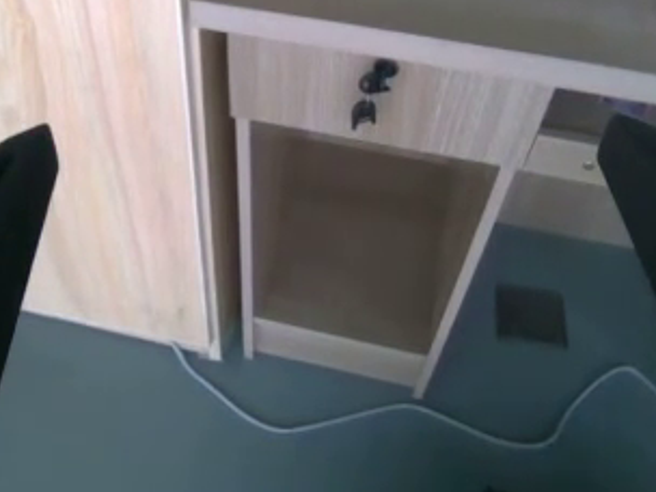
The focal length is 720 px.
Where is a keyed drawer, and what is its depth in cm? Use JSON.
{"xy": [447, 115], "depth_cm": 62.9}
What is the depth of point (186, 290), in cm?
90.9
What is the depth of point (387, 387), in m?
1.047
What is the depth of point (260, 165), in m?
0.805
